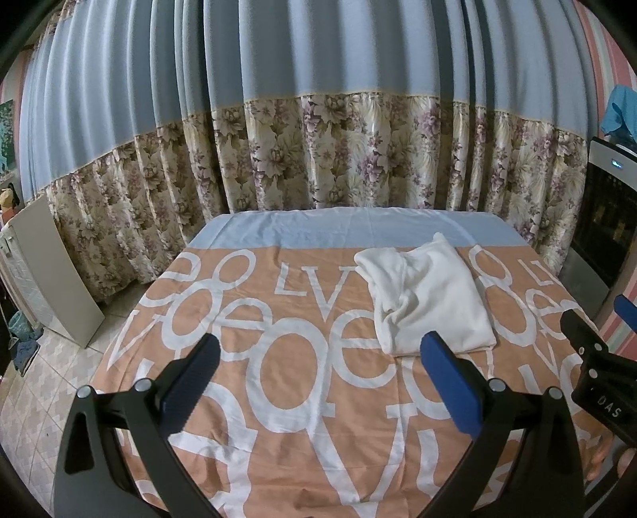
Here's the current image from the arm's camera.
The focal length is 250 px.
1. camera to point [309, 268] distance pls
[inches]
~20.4 in.
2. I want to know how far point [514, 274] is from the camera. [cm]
~43.4 cm.
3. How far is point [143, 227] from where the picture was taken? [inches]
~42.8 in.
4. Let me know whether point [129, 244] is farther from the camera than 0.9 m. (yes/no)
Yes.
